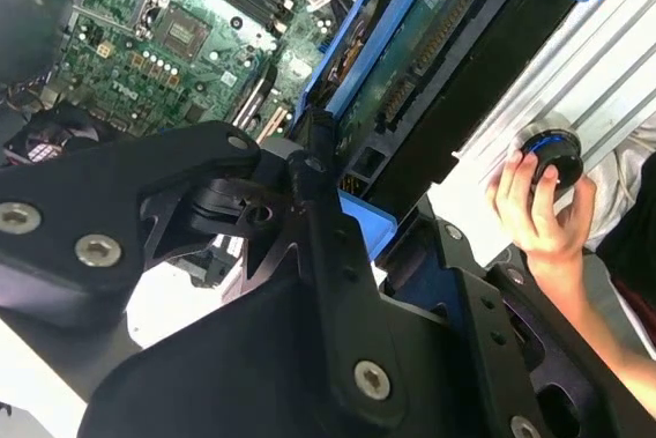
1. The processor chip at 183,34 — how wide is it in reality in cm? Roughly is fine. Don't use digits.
four centimetres
